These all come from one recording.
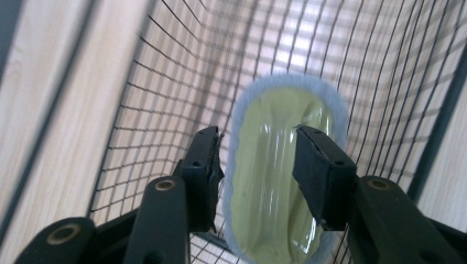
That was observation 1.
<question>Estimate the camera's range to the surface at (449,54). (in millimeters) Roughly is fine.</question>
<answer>The z-distance from the camera to the surface at (449,54) is 157 millimeters.</answer>
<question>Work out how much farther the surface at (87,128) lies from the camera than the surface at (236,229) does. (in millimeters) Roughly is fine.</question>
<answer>Behind the surface at (236,229), at a greater camera distance, sits the surface at (87,128), by 82 millimeters.</answer>
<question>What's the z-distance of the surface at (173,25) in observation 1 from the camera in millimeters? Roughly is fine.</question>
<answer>The surface at (173,25) in observation 1 appears at a camera distance of 214 millimeters.</answer>
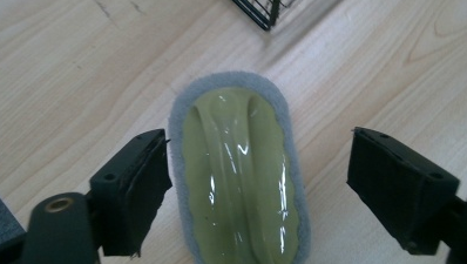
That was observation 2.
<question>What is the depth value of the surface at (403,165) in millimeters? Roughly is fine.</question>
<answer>The range from the camera to the surface at (403,165) is 73 millimeters.</answer>
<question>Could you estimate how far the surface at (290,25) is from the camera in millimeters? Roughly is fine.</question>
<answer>The camera is separated from the surface at (290,25) by 188 millimeters.</answer>
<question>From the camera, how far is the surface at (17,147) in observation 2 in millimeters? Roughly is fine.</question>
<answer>The camera is separated from the surface at (17,147) in observation 2 by 188 millimeters.</answer>
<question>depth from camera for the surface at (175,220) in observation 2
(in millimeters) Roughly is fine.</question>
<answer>The surface at (175,220) in observation 2 is at a depth of 177 millimeters.</answer>
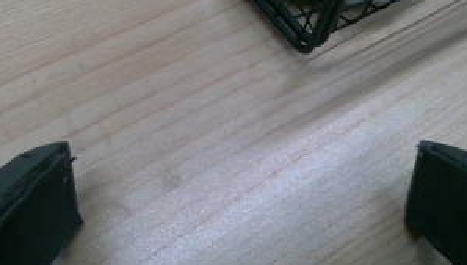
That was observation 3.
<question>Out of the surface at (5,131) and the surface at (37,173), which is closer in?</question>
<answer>Of the surface at (37,173) and the surface at (5,131), the one nearer the lens is the surface at (37,173).</answer>
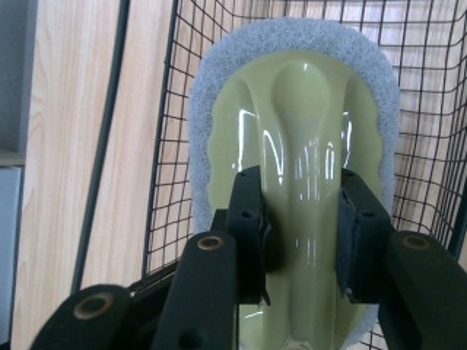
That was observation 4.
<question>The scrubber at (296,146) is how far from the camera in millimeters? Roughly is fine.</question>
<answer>From where the picture was taken, the scrubber at (296,146) is about 84 millimeters away.</answer>
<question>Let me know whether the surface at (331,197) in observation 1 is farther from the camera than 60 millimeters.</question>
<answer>yes</answer>
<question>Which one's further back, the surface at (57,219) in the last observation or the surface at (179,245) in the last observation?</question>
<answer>Comparing how far the surface at (57,219) in the last observation and the surface at (179,245) in the last observation are from the camera, the farther is the surface at (57,219) in the last observation.</answer>
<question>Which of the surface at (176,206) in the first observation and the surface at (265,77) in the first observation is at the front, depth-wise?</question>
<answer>Depth-wise, of the surface at (176,206) in the first observation and the surface at (265,77) in the first observation, the nearer is the surface at (176,206) in the first observation.</answer>
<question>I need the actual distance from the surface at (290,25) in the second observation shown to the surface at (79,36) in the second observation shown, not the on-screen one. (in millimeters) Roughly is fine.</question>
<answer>Straight-line distance, the surface at (290,25) in the second observation shown to the surface at (79,36) in the second observation shown: 161 millimeters.</answer>
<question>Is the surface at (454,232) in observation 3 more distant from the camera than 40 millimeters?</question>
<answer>yes</answer>
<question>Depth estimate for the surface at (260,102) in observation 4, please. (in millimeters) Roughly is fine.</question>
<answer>The distance from the camera to the surface at (260,102) in observation 4 is 87 millimeters.</answer>
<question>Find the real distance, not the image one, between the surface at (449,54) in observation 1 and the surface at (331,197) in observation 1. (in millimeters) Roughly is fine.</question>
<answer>The distance separating the surface at (449,54) in observation 1 and the surface at (331,197) in observation 1 is roughly 157 millimeters.</answer>
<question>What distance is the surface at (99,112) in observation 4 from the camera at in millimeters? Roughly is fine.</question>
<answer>Measured from the camera, the surface at (99,112) in observation 4 is 307 millimeters away.</answer>
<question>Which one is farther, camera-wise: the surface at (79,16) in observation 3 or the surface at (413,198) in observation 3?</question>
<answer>Between the surface at (79,16) in observation 3 and the surface at (413,198) in observation 3, the greater distance from the camera belongs to the surface at (79,16) in observation 3.</answer>
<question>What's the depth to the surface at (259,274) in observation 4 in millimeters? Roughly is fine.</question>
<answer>As far as I can tell, the surface at (259,274) in observation 4 is 78 millimeters from the camera.</answer>
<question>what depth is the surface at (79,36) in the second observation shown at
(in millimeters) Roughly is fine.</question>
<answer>Relative to the camera, the surface at (79,36) in the second observation shown sits at a depth of 194 millimeters.</answer>
